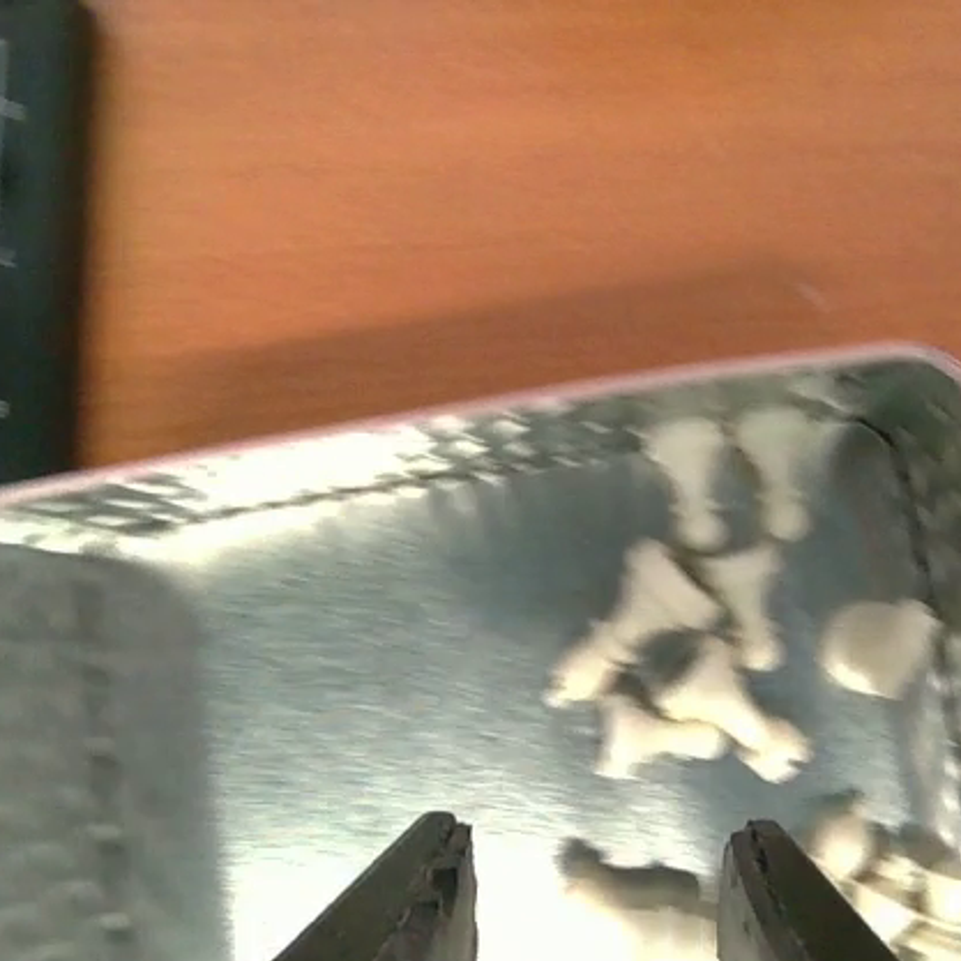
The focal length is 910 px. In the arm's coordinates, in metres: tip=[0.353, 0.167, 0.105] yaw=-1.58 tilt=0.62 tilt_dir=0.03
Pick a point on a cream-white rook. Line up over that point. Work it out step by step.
Cream-white rook: pixel (664, 600)
Spot straight below the gripper: (620, 769)
Offset right in the image ≈ 0.009 m
Offset up in the image ≈ 0.032 m
Image right, in the arm's axes = (cos(yaw), sin(yaw)) = (cos(-1.58), sin(-1.58)) = (-0.009, -1.000)
Image up, in the arm's axes = (-sin(yaw), cos(yaw)) = (1.000, -0.009)
Move = offset right * image right + offset up * image up = 0.009 * (-0.009, -1.000) + 0.032 * (1.000, -0.009) = (0.032, -0.009) m
Goal = tip + move = (0.353, 0.167) + (0.032, -0.009) = (0.385, 0.158) m
Distance to move = sqrt(0.032^2 + (-0.009)^2) = 0.033 m
Lined up to begin with (within 0.02 m)? 0.033 >= 0.02, so no
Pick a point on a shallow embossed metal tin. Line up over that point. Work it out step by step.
Shallow embossed metal tin: pixel (229, 662)
Spot straight below the gripper: (620, 769)
Offset right in the image ≈ -0.079 m
Offset up in the image ≈ 0.021 m
Image right, in the arm's axes = (cos(yaw), sin(yaw)) = (cos(-1.58), sin(-1.58)) = (-0.009, -1.000)
Image up, in the arm's axes = (-sin(yaw), cos(yaw)) = (1.000, -0.009)
Move = offset right * image right + offset up * image up = -0.079 * (-0.009, -1.000) + 0.021 * (1.000, -0.009) = (0.022, 0.079) m
Goal = tip + move = (0.353, 0.167) + (0.022, 0.079) = (0.375, 0.246) m
Distance to move = sqrt(0.022^2 + 0.079^2) = 0.082 m
Lined up to begin with (within 0.02 m)? 0.082 >= 0.02, so no
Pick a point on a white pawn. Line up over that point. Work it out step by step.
White pawn: pixel (879, 644)
Spot straight below the gripper: (620, 769)
Offset right in the image ≈ 0.048 m
Offset up in the image ≈ 0.024 m
Image right, in the arm's axes = (cos(yaw), sin(yaw)) = (cos(-1.58), sin(-1.58)) = (-0.009, -1.000)
Image up, in the arm's axes = (-sin(yaw), cos(yaw)) = (1.000, -0.009)
Move = offset right * image right + offset up * image up = 0.048 * (-0.009, -1.000) + 0.024 * (1.000, -0.009) = (0.024, -0.048) m
Goal = tip + move = (0.353, 0.167) + (0.024, -0.048) = (0.377, 0.119) m
Distance to move = sqrt(0.024^2 + (-0.048)^2) = 0.054 m
Lined up to begin with (within 0.02 m)? 0.054 >= 0.02, so no
